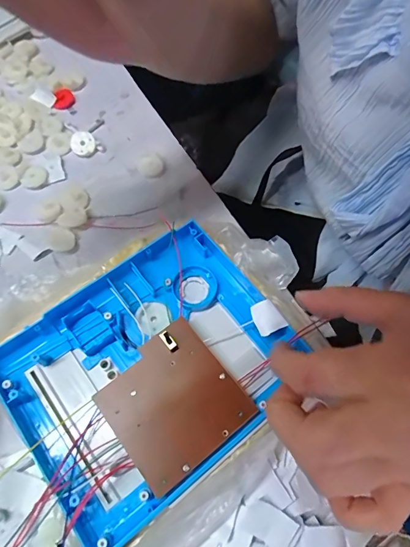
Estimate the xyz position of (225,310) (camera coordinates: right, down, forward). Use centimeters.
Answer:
(1.4, 2.5, 26.0)

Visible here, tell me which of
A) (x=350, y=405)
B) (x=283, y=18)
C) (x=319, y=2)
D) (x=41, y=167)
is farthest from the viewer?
(x=41, y=167)

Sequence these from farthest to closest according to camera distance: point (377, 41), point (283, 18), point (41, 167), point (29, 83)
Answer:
point (29, 83) → point (41, 167) → point (283, 18) → point (377, 41)

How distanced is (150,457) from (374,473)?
11.7 cm

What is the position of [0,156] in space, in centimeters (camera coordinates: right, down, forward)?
(-18.8, -10.7, 34.8)

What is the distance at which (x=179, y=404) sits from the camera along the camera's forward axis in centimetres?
22.5

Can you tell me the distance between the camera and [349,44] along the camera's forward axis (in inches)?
8.36

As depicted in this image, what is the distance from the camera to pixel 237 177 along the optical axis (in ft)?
1.46

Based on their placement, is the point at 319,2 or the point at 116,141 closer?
the point at 319,2

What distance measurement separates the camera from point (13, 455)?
245mm

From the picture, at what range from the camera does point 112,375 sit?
239 mm

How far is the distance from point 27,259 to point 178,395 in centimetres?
17.2

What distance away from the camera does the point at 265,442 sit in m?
0.22

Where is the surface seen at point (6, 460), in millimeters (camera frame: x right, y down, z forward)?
(-128, 120, 243)

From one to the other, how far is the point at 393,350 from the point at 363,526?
85 mm

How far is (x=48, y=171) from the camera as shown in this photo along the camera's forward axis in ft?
1.12

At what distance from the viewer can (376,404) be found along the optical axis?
0.546ft

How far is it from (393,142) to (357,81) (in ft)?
0.14

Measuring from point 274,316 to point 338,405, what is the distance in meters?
0.08

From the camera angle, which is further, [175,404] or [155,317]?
[155,317]

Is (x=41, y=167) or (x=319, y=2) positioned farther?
(x=41, y=167)

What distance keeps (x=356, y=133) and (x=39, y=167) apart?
0.27 metres

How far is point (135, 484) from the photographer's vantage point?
213 mm
